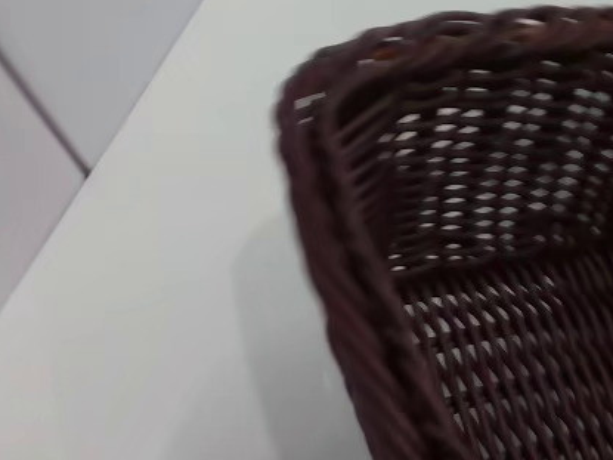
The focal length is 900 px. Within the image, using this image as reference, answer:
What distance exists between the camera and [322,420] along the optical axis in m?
0.375

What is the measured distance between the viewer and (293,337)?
0.393m

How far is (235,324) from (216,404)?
0.121ft

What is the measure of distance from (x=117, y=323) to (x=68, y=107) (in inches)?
4.03

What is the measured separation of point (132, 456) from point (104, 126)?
0.165 meters

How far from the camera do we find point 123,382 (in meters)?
0.394

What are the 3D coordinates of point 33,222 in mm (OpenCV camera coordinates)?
(-128, -3, 421)

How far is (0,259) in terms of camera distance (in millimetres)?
408

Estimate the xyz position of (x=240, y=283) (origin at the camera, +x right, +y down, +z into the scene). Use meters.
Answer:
(-0.030, 0.024, 0.408)

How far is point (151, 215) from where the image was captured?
43.3 cm

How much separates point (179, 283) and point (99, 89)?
0.339 feet

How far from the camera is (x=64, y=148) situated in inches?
16.71

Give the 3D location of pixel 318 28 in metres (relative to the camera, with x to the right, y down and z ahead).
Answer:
(0.006, -0.102, 0.460)

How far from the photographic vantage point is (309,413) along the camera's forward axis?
377 millimetres

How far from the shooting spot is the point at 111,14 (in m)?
0.424

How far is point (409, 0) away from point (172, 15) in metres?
0.122

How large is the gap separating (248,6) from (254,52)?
3.0cm

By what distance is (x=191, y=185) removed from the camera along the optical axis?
0.437 m
